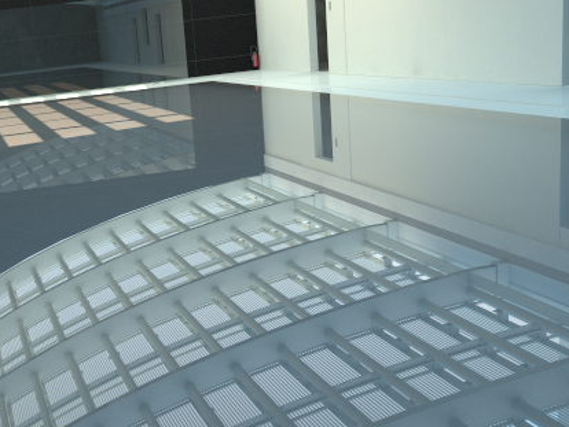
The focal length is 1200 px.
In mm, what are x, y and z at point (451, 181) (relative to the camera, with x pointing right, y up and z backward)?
(1582, 266, -12128)

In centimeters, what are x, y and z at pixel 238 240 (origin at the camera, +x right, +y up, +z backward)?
(-37, -22, -991)

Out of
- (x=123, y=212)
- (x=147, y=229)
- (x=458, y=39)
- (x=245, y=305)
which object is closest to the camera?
(x=245, y=305)

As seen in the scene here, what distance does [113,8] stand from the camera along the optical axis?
38.8 meters

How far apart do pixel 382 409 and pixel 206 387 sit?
97 centimetres

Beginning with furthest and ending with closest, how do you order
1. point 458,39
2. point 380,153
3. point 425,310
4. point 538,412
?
1. point 458,39
2. point 380,153
3. point 425,310
4. point 538,412

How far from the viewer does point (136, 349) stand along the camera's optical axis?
6.70m

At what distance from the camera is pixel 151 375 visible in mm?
6143

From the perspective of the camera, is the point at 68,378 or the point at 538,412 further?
the point at 68,378

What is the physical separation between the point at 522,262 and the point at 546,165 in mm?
4683

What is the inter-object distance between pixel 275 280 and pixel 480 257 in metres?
1.39

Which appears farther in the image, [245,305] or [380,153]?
[380,153]

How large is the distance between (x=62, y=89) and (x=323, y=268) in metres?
31.2

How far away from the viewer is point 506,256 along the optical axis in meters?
8.43

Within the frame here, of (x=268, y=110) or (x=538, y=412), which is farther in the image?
(x=268, y=110)

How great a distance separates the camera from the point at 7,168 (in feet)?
58.0

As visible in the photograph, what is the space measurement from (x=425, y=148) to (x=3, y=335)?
8593mm

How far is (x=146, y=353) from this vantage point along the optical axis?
6594mm

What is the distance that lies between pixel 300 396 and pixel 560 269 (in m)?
2.82

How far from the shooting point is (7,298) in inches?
330

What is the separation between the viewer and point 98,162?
56.4 ft

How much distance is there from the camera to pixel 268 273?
8.50 meters

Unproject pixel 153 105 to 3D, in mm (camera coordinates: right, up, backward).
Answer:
(-3109, 2512, -29212)
